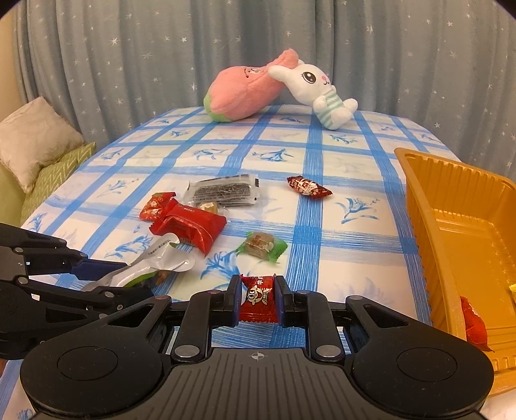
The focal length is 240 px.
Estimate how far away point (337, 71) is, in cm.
58.1
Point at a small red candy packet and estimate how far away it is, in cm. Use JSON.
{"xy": [258, 308], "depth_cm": 12.7}
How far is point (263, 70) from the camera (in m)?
0.439
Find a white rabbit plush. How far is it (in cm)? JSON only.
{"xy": [307, 82], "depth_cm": 39.3}
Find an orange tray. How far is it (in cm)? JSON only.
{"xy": [461, 207], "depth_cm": 23.1}
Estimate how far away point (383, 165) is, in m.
0.329
